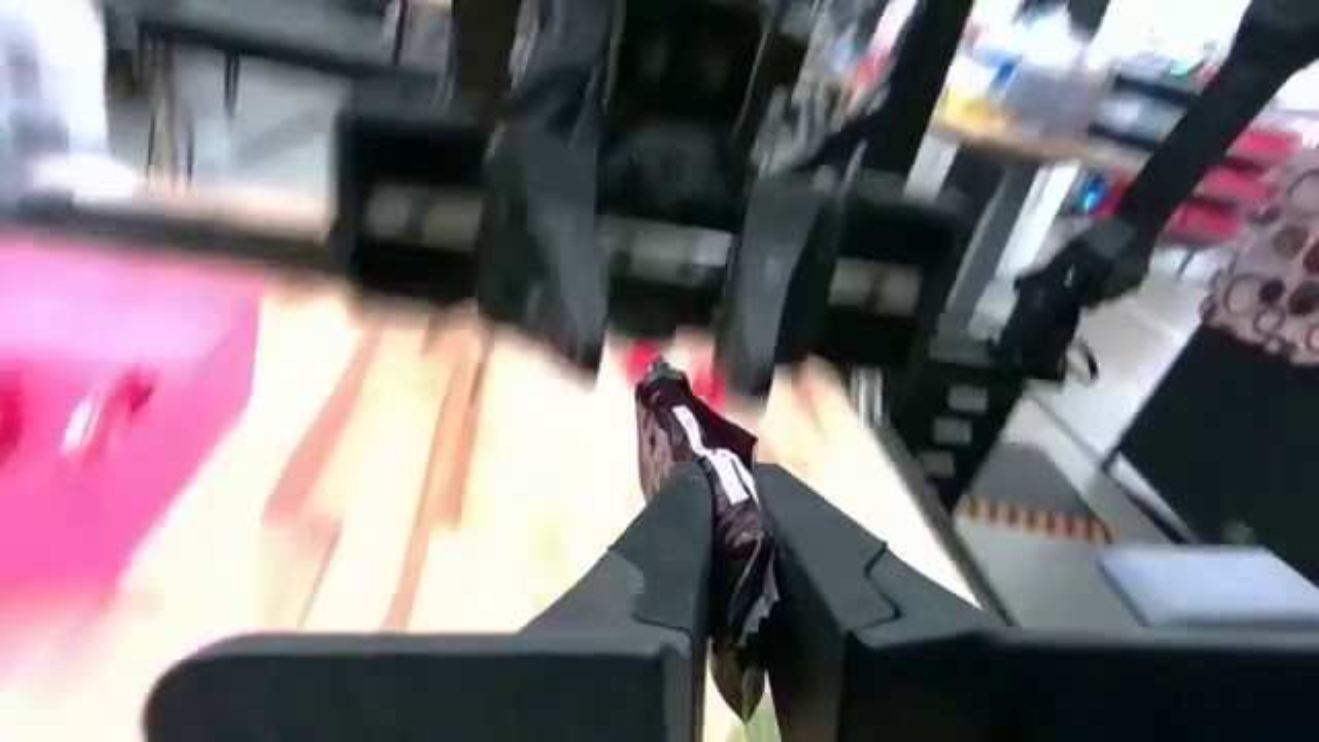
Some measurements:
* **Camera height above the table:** 27.5 cm
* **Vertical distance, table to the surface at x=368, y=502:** 0.0 cm
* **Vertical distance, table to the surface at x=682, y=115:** 24.1 cm
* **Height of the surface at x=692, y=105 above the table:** 24.4 cm
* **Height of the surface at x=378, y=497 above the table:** 0.0 cm
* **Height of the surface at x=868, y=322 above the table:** 19.5 cm
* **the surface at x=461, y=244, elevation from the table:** 19.7 cm
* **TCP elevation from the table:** 20.6 cm
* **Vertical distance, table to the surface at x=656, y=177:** 22.4 cm
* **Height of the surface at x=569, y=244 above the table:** 21.9 cm
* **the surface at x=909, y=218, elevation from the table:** 23.1 cm
